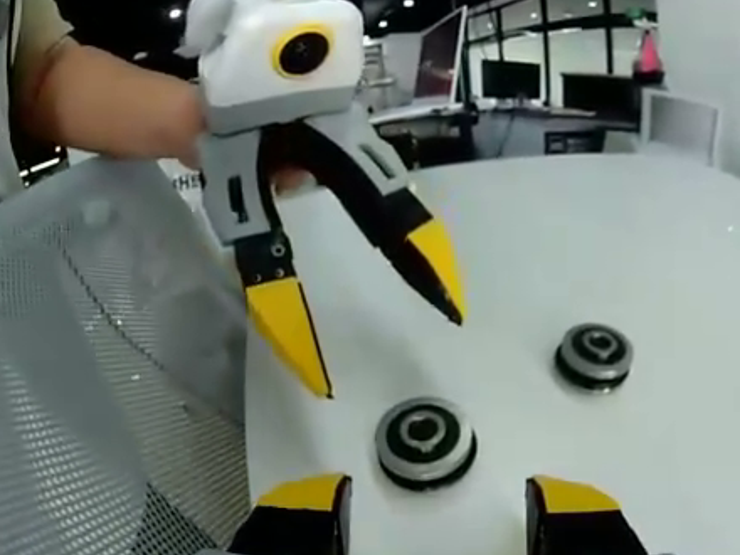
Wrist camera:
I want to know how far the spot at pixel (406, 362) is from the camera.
It's roughly 202 millimetres from the lens.
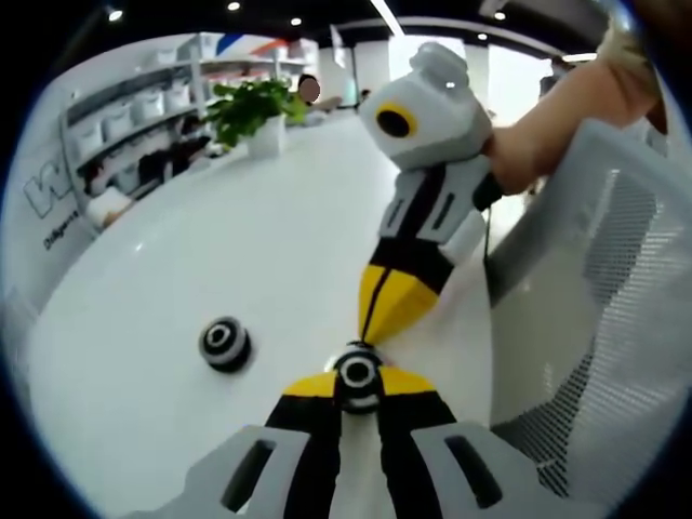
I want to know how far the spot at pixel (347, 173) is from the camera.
It's roughly 428 millimetres from the lens.
